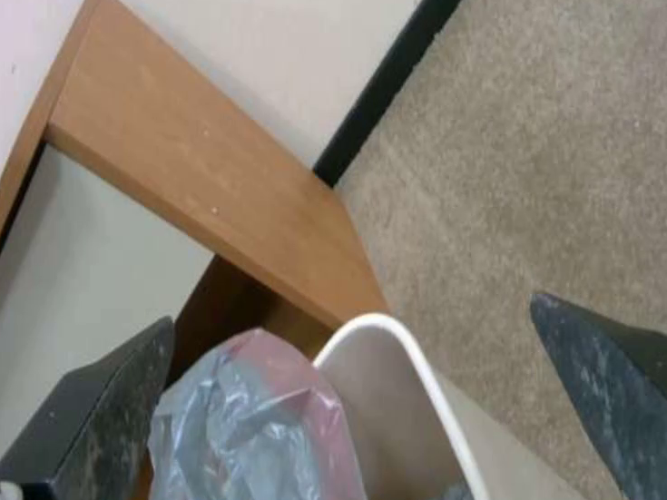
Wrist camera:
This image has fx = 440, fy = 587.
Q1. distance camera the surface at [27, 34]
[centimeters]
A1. about 58.7 centimeters

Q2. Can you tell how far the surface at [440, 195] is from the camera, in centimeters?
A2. about 63.9 centimeters

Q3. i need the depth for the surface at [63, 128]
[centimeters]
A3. about 32.5 centimeters

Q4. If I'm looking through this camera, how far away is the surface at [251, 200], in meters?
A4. about 0.509 meters

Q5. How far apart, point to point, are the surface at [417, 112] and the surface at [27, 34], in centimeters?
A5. about 57.0 centimeters

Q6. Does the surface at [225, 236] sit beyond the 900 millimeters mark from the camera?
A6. no

